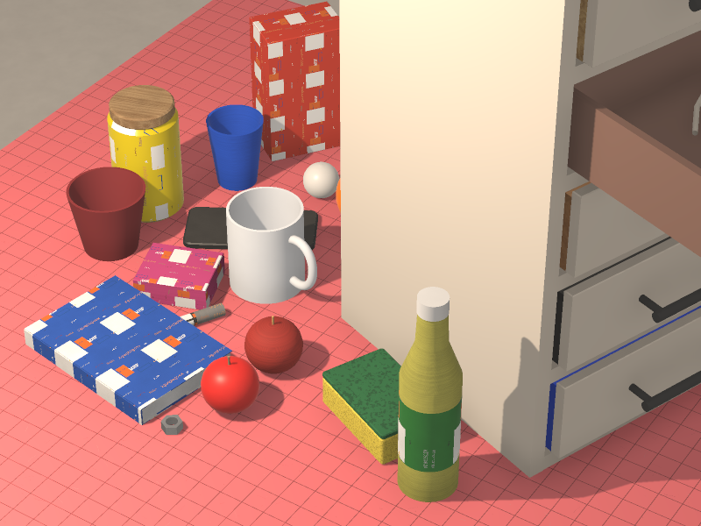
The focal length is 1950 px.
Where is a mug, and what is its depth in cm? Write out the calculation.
Position in the image: (268, 245)
Endpoints: (268, 187), (274, 303)
Span in the image = √((274 - 268)² + (303 - 187)²) = 116 px
Real span ≈ 12.8 cm
Distance = focal length × real span / span in the image = 1950 × 12.8 / 116 = 215.2 cm
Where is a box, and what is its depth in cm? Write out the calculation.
Position in the image: (180, 275)
Endpoints: (138, 270), (219, 282)
Span in the image = √((219 - 138)² + (282 - 270)²) = 82 px
Real span ≈ 8.9 cm
Distance = focal length × real span / span in the image = 1950 × 8.9 / 82 = 211.6 cm
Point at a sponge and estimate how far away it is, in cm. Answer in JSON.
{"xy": [367, 401], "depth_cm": 195.8}
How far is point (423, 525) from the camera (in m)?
1.876
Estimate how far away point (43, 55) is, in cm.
413.4
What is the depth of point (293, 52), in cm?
228.4
